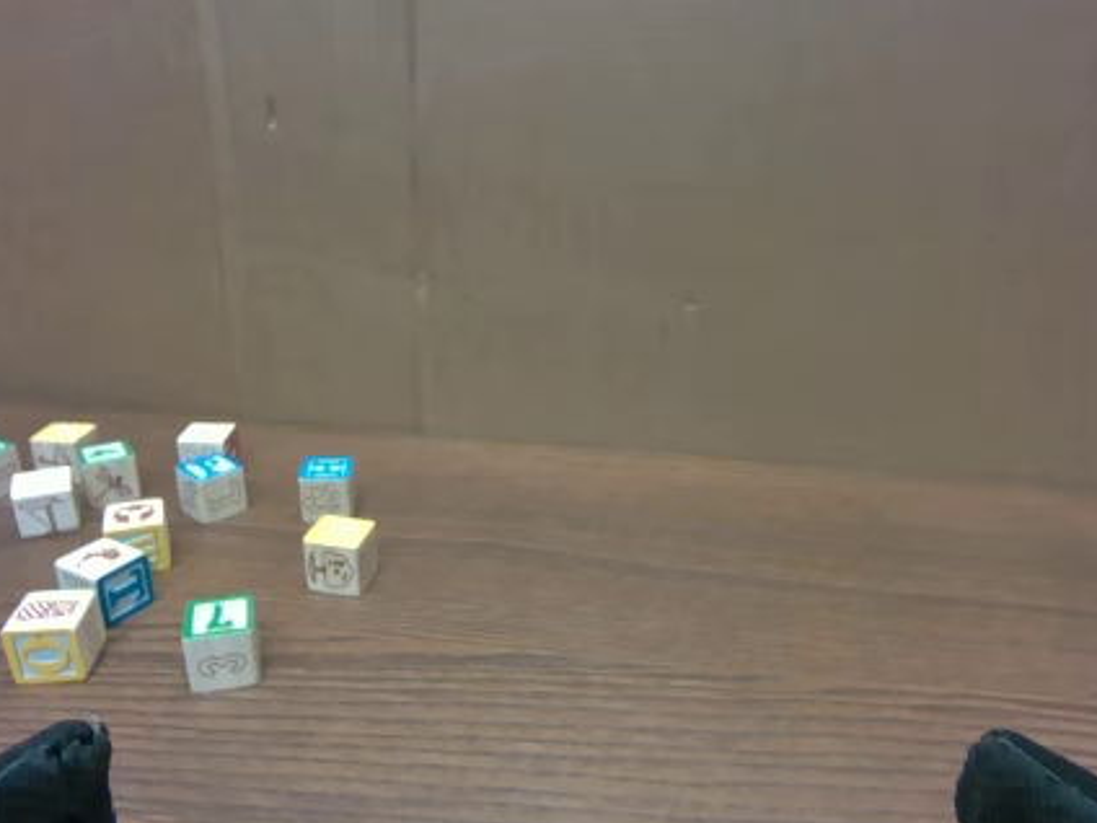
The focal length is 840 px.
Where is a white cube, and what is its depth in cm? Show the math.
Location: (40, 490)
Opposite edges: (38, 469), (50, 532)
Size in the image = sqrt((50 - 38)^2 + (532 - 469)^2) = 64 px
True size ≈ 3.8 cm
Depth = focal length * true size / size in the image = 840 * 3.8 / 64 = 49.9 cm
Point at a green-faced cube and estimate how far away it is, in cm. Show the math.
Location: (218, 630)
Opposite edges: (214, 599), (226, 689)
Size in the image = sqrt((226 - 214)^2 + (689 - 599)^2) = 91 px
True size ≈ 4.1 cm
Depth = focal length * true size / size in the image = 840 * 4.1 / 91 = 37.8 cm
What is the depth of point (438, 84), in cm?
54.4
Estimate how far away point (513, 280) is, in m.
0.594
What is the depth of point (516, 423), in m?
0.641
